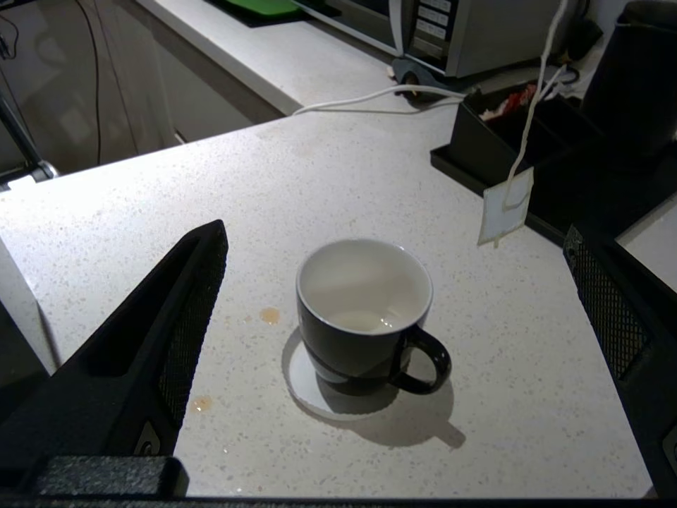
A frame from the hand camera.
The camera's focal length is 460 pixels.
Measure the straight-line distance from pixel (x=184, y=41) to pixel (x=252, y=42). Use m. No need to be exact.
My estimate is 0.21 m.
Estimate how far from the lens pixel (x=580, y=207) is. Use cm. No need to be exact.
Pixel (x=580, y=207) sits about 52 cm away.
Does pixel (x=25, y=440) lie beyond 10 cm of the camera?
No.
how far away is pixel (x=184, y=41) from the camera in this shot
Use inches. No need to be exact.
40 in or so.
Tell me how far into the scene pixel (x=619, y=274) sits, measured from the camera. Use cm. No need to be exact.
10 cm or so.
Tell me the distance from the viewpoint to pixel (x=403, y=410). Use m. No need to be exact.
Roughly 0.35 m from the viewpoint.
